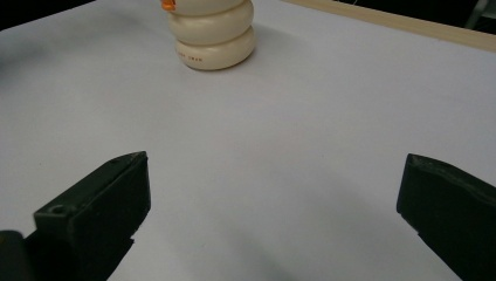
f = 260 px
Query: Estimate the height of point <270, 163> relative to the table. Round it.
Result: 0cm
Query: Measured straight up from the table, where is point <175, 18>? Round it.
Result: 6cm
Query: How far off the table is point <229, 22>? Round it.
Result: 6cm
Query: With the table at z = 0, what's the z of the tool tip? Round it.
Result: 8cm
